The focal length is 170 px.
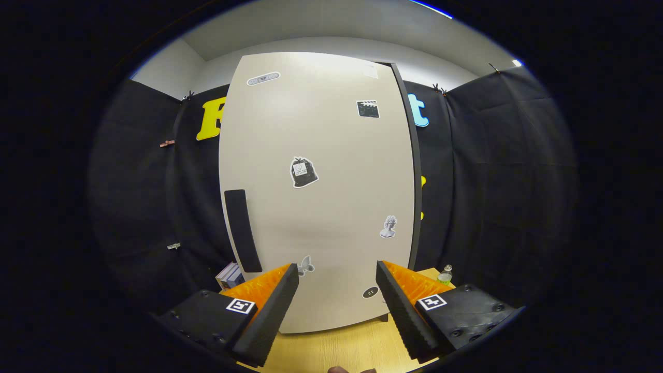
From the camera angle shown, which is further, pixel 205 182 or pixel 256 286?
pixel 205 182

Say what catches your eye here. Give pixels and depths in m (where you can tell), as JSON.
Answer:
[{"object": "dark handle strip", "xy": [242, 230]}, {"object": "bottle", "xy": [444, 274], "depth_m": 0.484}, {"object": "shoe cabinet door", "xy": [319, 192]}, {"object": "wooden table", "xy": [337, 347]}]

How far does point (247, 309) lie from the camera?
6.0 cm

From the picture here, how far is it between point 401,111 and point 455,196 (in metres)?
0.953

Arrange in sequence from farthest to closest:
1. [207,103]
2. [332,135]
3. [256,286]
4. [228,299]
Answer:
[207,103] > [332,135] > [256,286] > [228,299]

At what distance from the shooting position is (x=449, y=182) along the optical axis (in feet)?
3.154

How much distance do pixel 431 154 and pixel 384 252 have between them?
90.3cm

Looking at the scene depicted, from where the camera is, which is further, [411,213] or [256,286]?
[411,213]

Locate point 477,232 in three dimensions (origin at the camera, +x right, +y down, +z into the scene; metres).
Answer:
(0.878, 0.283, 0.758)

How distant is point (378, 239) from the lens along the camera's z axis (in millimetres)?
308

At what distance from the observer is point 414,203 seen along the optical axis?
1.072ft

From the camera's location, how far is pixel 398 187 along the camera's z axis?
1.024ft

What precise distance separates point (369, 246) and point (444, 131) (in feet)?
3.635

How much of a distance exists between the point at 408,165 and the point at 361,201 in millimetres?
132

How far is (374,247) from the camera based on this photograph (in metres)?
0.308

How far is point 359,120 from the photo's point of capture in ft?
0.917

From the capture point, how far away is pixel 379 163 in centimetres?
29.7

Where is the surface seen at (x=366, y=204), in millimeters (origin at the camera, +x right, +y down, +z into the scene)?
(54, 22, 294)
